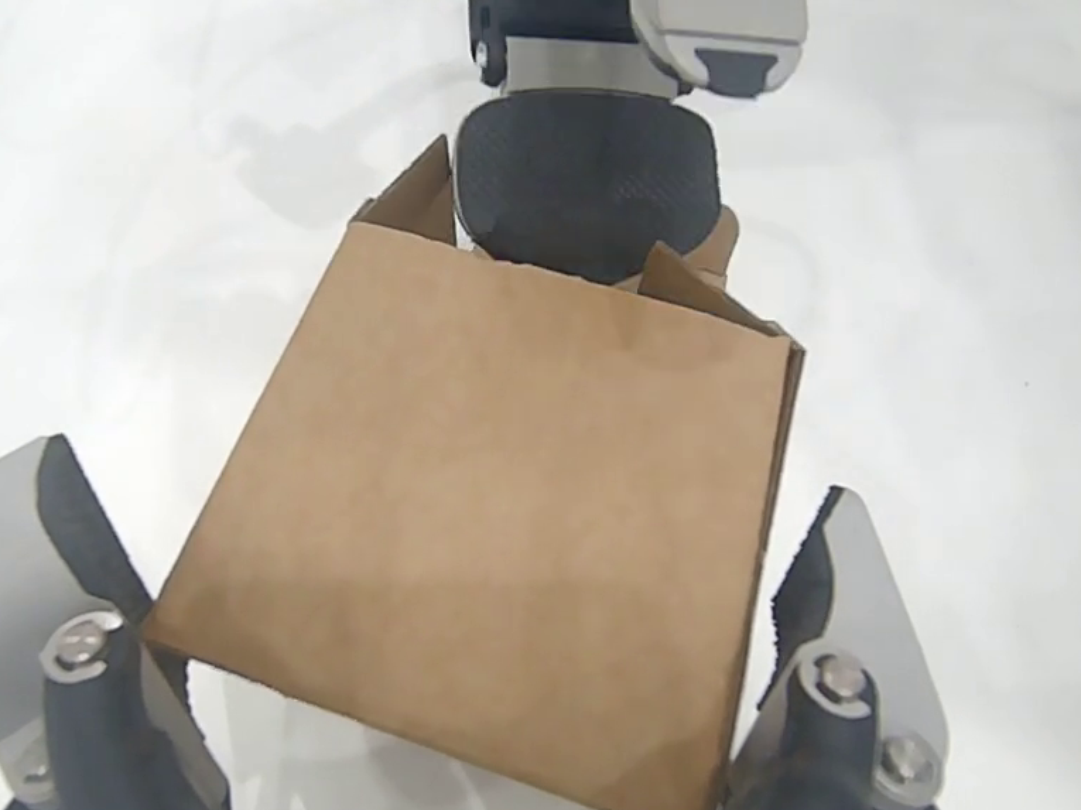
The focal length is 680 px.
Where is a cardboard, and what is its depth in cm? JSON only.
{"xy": [485, 526], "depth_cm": 10.0}
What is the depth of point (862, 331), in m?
0.213
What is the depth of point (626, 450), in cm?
10.5
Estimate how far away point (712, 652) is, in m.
0.093
